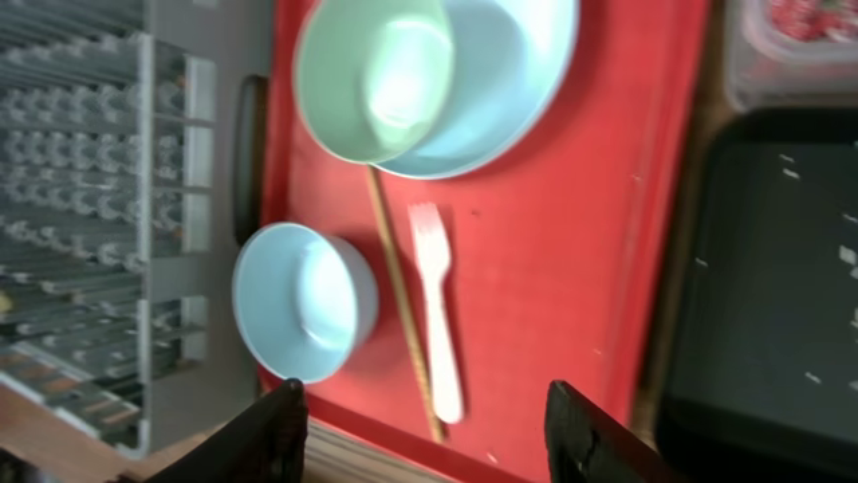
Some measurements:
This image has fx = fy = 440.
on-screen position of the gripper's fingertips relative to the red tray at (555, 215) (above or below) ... below
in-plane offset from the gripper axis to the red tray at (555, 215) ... right: 81 mm and down: 28 mm
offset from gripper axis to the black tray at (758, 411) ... right: 181 mm and down: 110 mm
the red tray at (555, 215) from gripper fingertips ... 204 mm
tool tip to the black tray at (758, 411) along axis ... 104 mm
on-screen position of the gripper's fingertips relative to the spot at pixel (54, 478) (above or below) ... above
